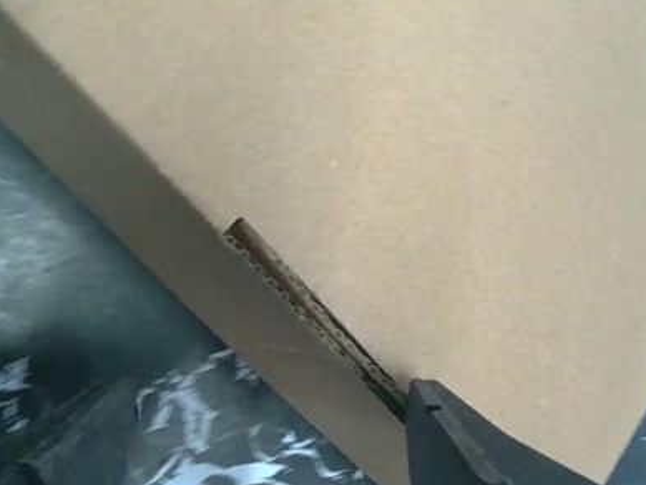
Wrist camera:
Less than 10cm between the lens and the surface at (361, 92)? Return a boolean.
False
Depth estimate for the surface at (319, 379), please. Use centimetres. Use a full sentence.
Looking through the camera, the surface at (319, 379) is about 16.3cm away.
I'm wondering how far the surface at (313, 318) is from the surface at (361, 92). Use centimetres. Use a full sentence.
Between the surface at (361, 92) and the surface at (313, 318), the distance is 4.5cm.
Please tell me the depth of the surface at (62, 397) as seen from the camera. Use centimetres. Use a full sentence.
The camera's distance to the surface at (62, 397) comes out to 17.3cm.
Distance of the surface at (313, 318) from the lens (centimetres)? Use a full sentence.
From the viewpoint of this photo, the surface at (313, 318) is 14.0cm away.
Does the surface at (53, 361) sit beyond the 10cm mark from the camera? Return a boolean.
True
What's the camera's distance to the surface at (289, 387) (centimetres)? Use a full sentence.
The surface at (289, 387) has a depth from the camera of 18.4cm.
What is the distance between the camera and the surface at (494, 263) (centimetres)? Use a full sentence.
From the lens, the surface at (494, 263) is about 16.1cm away.
